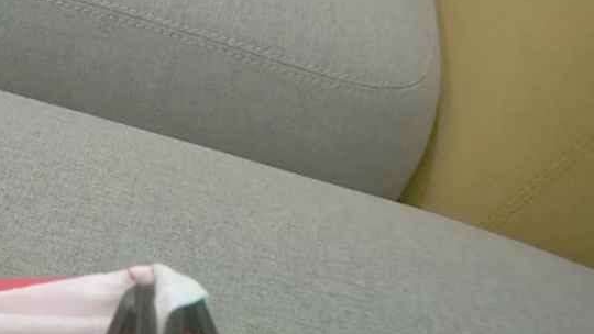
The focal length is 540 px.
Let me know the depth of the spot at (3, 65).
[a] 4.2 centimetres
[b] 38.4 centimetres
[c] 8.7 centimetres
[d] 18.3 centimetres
[b] 38.4 centimetres
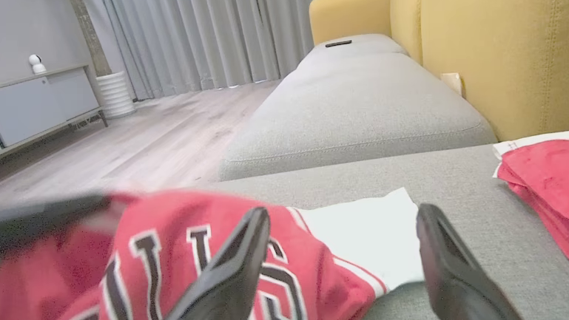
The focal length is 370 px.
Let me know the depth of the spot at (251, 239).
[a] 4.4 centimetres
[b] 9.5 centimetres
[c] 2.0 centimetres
[b] 9.5 centimetres
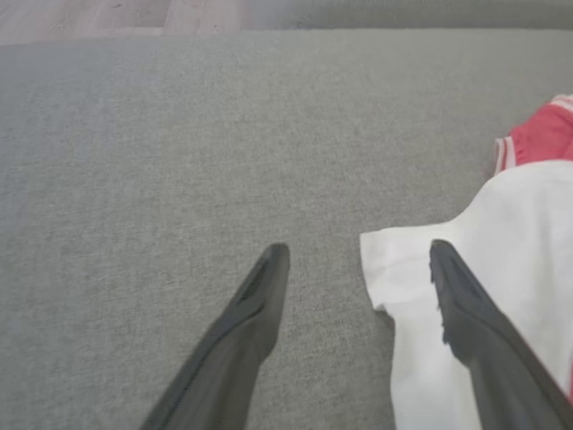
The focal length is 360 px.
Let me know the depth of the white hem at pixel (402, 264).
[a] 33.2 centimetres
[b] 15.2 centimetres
[b] 15.2 centimetres
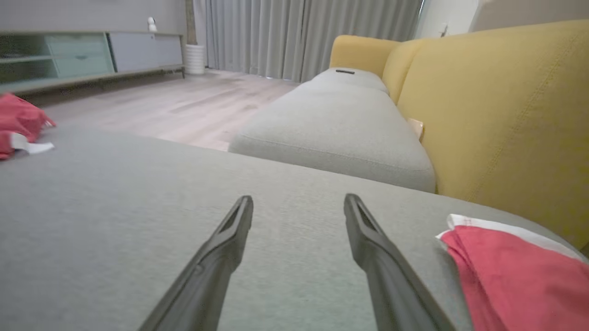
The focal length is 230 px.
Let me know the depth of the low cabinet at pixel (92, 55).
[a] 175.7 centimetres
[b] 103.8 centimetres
[a] 175.7 centimetres
